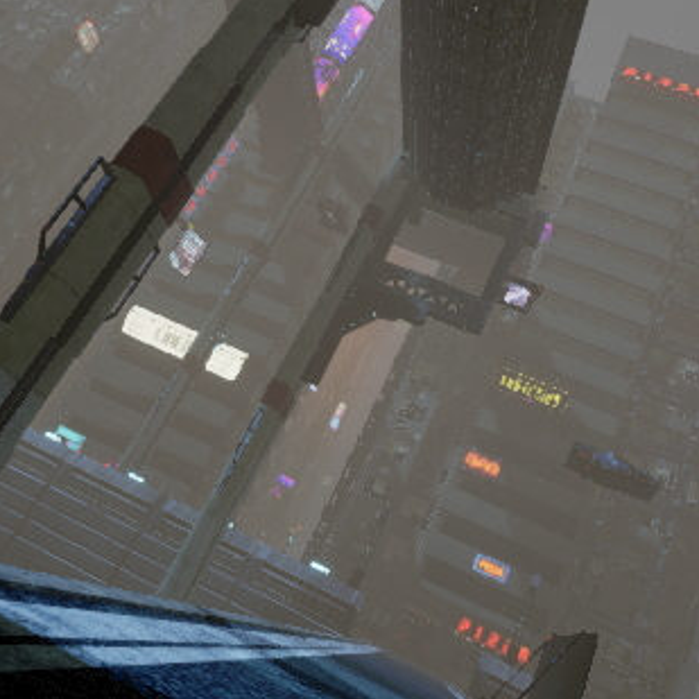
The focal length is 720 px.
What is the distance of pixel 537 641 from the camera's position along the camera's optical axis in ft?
150

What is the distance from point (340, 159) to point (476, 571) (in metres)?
30.8

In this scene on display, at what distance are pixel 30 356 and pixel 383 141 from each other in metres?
52.9

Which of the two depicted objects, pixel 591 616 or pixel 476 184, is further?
pixel 591 616

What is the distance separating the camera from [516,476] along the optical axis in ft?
162

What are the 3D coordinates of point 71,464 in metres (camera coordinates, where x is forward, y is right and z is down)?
(42.80, -15.48, 6.22)

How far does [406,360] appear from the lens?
184 ft

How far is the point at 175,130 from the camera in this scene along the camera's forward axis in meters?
15.0

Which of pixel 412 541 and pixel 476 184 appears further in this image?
pixel 412 541

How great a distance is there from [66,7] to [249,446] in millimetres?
61937

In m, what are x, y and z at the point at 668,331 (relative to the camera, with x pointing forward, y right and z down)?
(57.88, 26.17, -1.60)

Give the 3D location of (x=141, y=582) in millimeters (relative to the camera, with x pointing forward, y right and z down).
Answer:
(39487, -10494, 11657)

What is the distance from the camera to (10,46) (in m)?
69.4

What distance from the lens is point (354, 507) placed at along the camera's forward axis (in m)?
51.0

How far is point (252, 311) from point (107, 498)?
66.2ft

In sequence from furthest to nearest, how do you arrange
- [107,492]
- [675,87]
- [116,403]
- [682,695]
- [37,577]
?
[675,87] → [116,403] → [682,695] → [107,492] → [37,577]

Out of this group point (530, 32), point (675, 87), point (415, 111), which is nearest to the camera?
point (530, 32)

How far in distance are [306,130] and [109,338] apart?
72.7 ft

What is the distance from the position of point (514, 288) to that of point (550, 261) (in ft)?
82.4

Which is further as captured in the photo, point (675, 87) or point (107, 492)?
point (675, 87)

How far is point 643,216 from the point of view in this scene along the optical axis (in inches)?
2194

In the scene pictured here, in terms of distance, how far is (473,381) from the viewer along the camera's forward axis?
55.1 meters

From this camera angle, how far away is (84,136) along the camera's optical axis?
68.5 metres
